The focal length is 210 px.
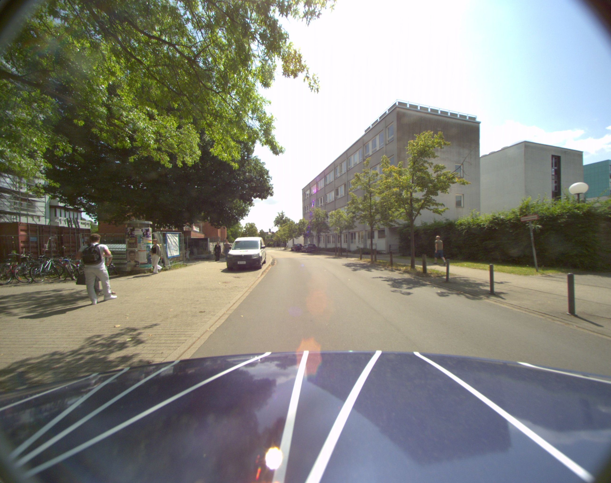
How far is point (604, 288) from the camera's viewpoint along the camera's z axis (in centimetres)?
655

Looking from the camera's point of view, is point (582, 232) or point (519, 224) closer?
point (582, 232)

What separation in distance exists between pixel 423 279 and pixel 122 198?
76.0 ft

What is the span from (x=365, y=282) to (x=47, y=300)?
1016cm

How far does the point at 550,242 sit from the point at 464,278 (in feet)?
18.1

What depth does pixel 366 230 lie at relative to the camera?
2871 cm

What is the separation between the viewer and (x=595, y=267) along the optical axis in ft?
32.1

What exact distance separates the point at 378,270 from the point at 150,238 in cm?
1181

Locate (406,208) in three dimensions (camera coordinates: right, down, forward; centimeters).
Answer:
(530, -188, 1141)

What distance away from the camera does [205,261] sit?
18210 mm

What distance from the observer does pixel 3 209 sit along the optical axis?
21.0 metres

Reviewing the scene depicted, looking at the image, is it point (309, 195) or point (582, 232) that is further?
point (309, 195)

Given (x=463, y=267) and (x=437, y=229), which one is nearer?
(x=463, y=267)

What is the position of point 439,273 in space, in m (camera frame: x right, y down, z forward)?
(5.96, 1.34, 9.66)

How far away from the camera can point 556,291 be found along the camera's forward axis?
252 inches

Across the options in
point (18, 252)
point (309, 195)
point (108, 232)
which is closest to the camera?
point (18, 252)

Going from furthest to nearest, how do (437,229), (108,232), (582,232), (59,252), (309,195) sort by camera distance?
(309,195), (108,232), (437,229), (59,252), (582,232)

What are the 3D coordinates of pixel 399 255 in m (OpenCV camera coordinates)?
(9.32, 1.14, 21.55)

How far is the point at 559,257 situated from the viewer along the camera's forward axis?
10.0 metres

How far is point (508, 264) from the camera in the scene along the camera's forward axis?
11890mm

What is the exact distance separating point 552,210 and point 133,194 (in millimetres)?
28151

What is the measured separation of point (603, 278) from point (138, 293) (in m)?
16.8

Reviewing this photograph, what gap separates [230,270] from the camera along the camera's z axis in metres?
11.4
